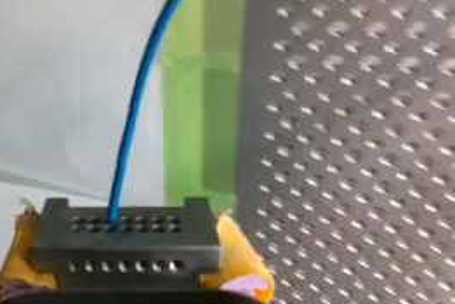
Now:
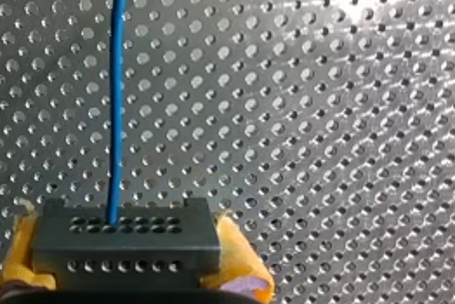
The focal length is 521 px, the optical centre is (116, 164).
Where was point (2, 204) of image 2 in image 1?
[305, 219]
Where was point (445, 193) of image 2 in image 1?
out of view
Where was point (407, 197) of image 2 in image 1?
out of view
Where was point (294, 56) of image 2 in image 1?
out of view
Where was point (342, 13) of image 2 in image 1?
out of view
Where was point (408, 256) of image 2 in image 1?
out of view
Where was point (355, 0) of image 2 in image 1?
out of view
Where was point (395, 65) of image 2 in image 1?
out of view
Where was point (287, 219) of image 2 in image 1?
out of view
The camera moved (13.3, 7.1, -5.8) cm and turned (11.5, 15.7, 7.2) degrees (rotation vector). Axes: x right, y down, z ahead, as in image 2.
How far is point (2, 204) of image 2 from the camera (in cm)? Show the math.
Match in image 1: (305, 219)
Lens distortion: small
Corrected for the turn = (305, 219) rotated by (-11.5, -15.7, -7.2) degrees = (170, 307)
Disparity in x = 170 − 2 = 168 px
Pixels from centre = 170 − 116 = 54 px
Depth = (focal length × move right − pixels from centre × move ahead) ÷ disparity = (521 × 13.3 − 54 × (-5.8)) ÷ 168 = (6929.3 − (-313.2)) ÷ 168 = 7242.5 ÷ 168 = 43.1 cm
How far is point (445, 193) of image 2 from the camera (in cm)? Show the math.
Match in image 1: out of view, so can't triangulate
Depth by eye ≈ 41.1 cm
